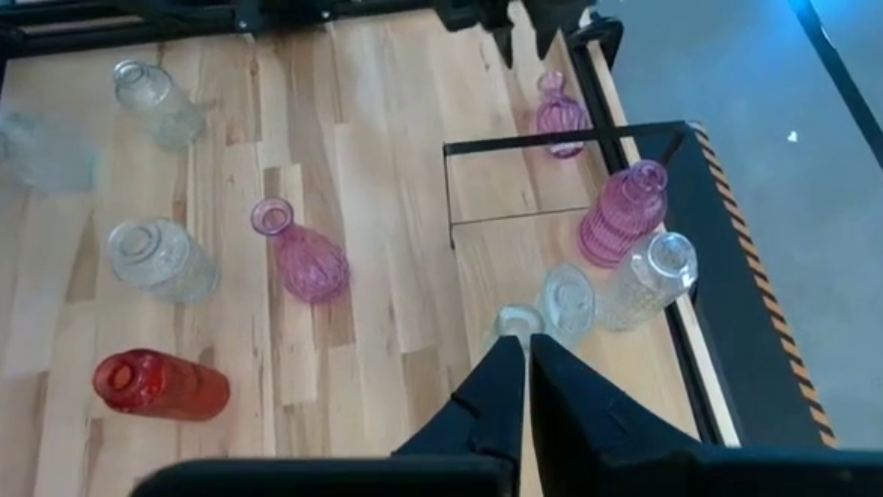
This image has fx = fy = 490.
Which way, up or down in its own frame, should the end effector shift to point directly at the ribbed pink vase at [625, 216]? down
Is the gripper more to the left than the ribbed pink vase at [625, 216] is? yes
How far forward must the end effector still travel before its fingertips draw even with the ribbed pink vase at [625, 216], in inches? approximately 12.2 in
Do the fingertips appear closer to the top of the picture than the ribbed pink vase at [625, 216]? no
